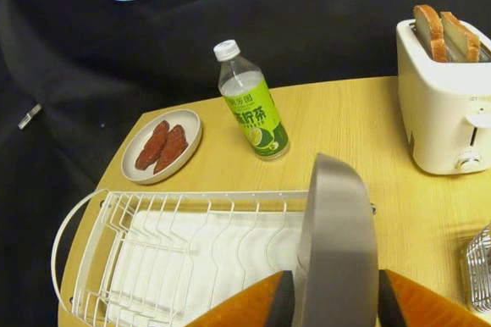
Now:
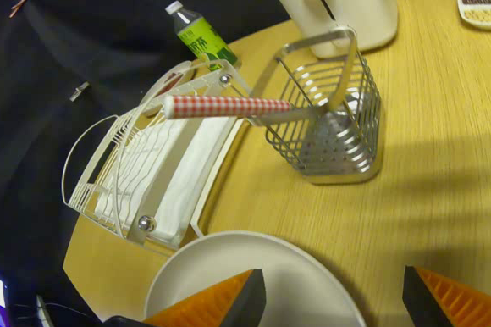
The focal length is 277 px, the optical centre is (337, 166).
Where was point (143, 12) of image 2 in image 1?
[132, 26]
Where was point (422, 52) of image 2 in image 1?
out of view
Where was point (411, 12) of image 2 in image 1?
hidden
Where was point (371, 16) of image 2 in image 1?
out of view
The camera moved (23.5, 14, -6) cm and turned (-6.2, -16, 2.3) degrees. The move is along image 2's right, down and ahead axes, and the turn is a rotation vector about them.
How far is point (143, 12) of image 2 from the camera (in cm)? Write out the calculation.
In image 1: (132, 26)
Lens distortion: too large to triangulate
Depth by eye ≈ 55.8 cm
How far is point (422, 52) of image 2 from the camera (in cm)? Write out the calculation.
In image 1: out of view, so can't triangulate
Depth by eye ≈ 31.5 cm
